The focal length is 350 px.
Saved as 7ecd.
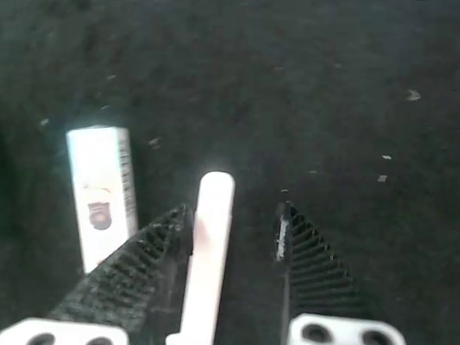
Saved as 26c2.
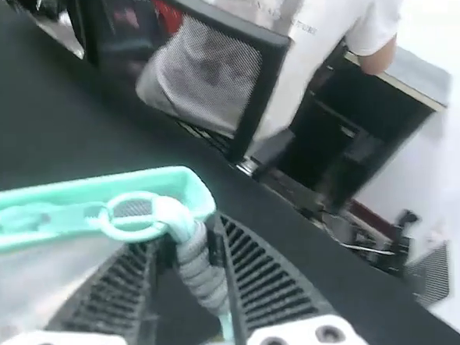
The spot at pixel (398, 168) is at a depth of 149.7 cm.
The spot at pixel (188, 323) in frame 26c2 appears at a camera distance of 33.5 cm.
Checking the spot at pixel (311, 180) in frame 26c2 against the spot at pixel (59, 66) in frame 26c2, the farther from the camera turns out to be the spot at pixel (311, 180) in frame 26c2.
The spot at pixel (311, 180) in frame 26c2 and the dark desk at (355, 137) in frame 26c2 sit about 28.6 cm from each other.
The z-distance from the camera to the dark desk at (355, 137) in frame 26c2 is 141.3 cm.
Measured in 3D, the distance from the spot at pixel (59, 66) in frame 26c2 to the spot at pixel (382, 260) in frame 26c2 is 123.7 cm.
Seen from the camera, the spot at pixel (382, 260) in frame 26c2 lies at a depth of 132.8 cm.
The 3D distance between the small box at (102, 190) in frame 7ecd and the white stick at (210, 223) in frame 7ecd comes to 4.0 cm.
